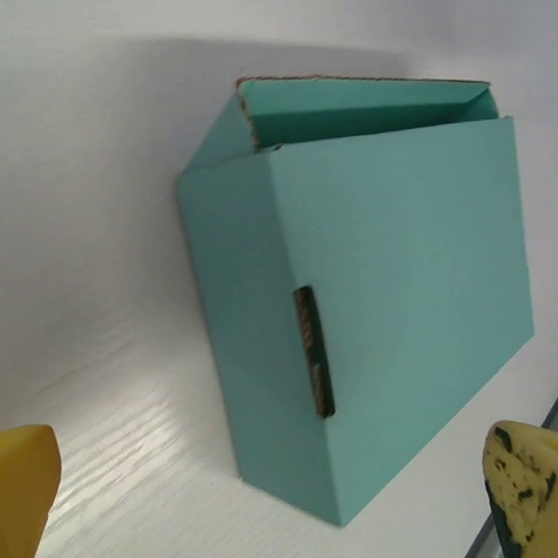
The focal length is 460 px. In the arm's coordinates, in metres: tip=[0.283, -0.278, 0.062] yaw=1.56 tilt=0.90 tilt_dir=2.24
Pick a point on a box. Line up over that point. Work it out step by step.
Box: pixel (351, 206)
Spot straight below the gripper: (149, 406)
Error right in the picture ≈ 0.034 m
Error up in the picture ≈ 0.055 m
Picture right, in the arm's axes = (cos(yaw), sin(yaw)) = (cos(1.56), sin(1.56)) = (0.011, 1.000)
Picture up, in the arm's axes = (-sin(yaw), cos(yaw)) = (-1.000, 0.011)
Move = error right · picture right + error up · picture up = 0.034 · (0.011, 1.000) + 0.055 · (-1.000, 0.011) = (-0.055, 0.035) m
New position = tip + move = (0.283, -0.278) + (-0.055, 0.035) = (0.228, -0.243) m
Distance to move = √((-0.055)² + 0.035²) = 0.065 m
Lined up to begin with (within 0.02 m)? 0.065 ≥ 0.02, so no
